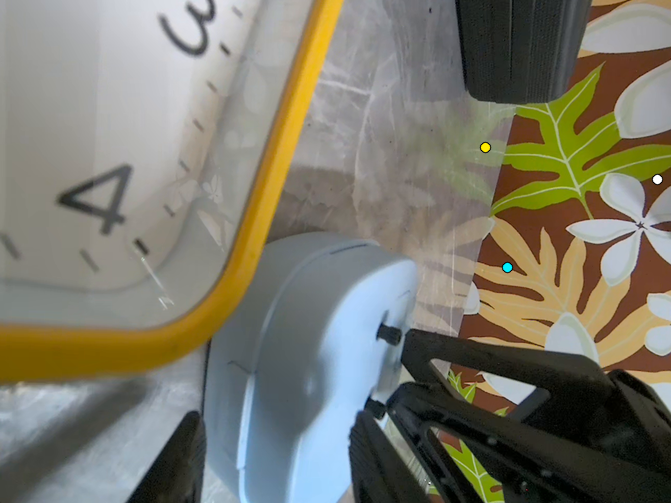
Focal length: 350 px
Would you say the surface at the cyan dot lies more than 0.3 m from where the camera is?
Yes.
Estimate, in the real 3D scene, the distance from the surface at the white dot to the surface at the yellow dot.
Approximately 0.278 m.
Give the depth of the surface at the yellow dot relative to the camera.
Approximately 0.432 m.
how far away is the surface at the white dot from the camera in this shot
Approximately 0.544 m.
